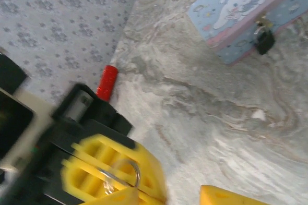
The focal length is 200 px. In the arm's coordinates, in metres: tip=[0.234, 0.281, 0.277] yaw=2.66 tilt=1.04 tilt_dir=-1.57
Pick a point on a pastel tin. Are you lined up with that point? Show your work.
Pastel tin: at (245, 17)
Spot straight below the gripper: (287, 203)
Error right in the picture ~ 0.018 m (as if seen from straight overhead; perspective puts the point's pixel left of the landing spot)
Error up in the picture ~ 0.267 m
Picture right, in the arm's axes = (cos(yaw), sin(yaw)) = (cos(2.66), sin(2.66)) = (-0.886, 0.463)
Picture up, in the arm's axes = (-sin(yaw), cos(yaw)) = (-0.463, -0.886)
Move = error right * picture right + error up * picture up = 0.018 * (-0.886, 0.463) + 0.267 * (-0.463, -0.886) = (-0.140, -0.228) m
Goal = tip + move = (0.234, 0.281) + (-0.140, -0.228) = (0.094, 0.053) m
Length of the move = sqrt((-0.140)**2 + (-0.228)**2) = 0.268 m
Lined up (within 0.02 m)? 0.268 >= 0.02, so no
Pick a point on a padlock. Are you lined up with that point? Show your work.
Padlock: at (263, 39)
Spot straight below the gripper: (287, 203)
Error right in the picture ~ 0.029 m (as if seen from straight overhead; perspective puts the point's pixel left of the landing spot)
Error up in the picture ~ 0.252 m
Picture right, in the arm's axes = (cos(yaw), sin(yaw)) = (cos(2.66), sin(2.66)) = (-0.886, 0.463)
Picture up, in the arm's axes = (-sin(yaw), cos(yaw)) = (-0.463, -0.886)
Move = error right * picture right + error up * picture up = 0.029 * (-0.886, 0.463) + 0.252 * (-0.463, -0.886) = (-0.142, -0.210) m
Goal = tip + move = (0.234, 0.281) + (-0.142, -0.210) = (0.092, 0.071) m
Length of the move = sqrt((-0.142)**2 + (-0.210)**2) = 0.254 m
Lined up (within 0.02 m)? 0.254 >= 0.02, so no
